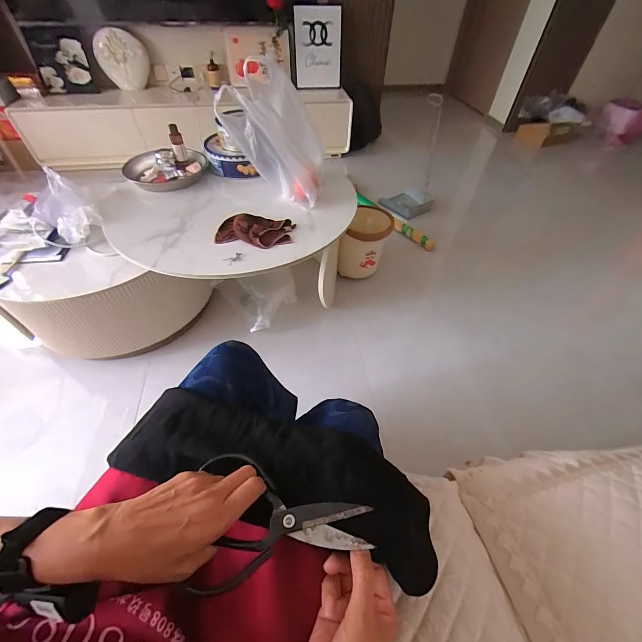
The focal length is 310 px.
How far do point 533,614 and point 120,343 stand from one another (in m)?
1.16

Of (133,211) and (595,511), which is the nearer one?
(595,511)

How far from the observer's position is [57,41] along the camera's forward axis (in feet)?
5.32

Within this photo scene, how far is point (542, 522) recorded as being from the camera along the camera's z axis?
1.456 ft

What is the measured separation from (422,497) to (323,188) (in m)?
0.95

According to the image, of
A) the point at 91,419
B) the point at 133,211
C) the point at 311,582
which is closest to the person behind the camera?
the point at 311,582

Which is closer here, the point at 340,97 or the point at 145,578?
the point at 145,578

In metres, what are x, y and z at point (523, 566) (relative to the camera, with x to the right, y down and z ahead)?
(0.274, 0.332, 0.416)

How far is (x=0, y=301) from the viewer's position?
0.82 metres

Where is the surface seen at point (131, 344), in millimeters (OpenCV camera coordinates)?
(-635, 80, 1034)

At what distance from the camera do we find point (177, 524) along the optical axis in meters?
0.28

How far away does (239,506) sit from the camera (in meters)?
0.31

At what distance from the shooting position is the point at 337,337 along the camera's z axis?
1.18m

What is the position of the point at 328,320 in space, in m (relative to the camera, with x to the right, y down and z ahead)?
(0.030, -0.001, 1.202)

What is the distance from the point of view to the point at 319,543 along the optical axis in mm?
311

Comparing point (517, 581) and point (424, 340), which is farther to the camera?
point (424, 340)

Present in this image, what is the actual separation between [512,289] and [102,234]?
1883mm

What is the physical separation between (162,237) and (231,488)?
752mm

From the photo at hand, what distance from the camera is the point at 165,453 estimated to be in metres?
0.38

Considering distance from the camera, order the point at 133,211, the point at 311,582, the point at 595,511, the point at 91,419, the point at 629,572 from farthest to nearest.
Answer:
1. the point at 91,419
2. the point at 133,211
3. the point at 595,511
4. the point at 629,572
5. the point at 311,582

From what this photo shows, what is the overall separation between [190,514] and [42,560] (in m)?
0.11

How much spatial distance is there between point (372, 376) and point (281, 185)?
72.6cm

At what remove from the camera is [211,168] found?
1.10m
